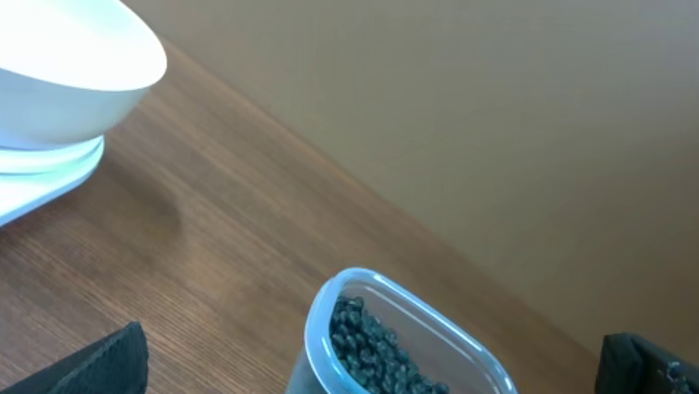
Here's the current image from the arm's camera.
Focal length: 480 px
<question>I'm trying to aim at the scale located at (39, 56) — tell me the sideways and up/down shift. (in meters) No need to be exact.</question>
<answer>Left: 0.24 metres / up: 0.01 metres.</answer>
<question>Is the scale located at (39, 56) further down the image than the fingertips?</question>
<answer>No.</answer>
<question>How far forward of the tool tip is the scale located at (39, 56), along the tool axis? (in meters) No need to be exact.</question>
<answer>Approximately 0.27 metres.</answer>
